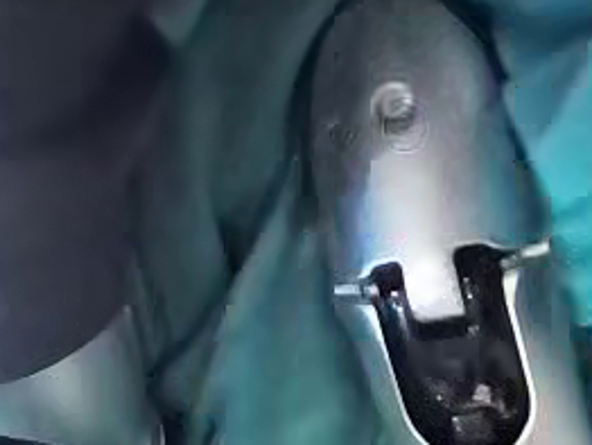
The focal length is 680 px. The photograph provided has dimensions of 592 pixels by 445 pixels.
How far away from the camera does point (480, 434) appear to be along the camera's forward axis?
0.091m

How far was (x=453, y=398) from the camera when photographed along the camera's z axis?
3.66 inches

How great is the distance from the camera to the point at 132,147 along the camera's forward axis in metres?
0.091

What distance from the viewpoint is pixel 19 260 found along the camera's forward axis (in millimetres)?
93

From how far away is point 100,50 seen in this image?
0.079 m

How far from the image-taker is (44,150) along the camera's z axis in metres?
0.079

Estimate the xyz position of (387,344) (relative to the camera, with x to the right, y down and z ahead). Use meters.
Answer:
(0.012, 0.016, 0.092)

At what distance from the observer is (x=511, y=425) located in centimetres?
9.4

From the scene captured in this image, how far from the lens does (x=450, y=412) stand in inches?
3.61

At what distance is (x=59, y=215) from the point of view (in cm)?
8.2
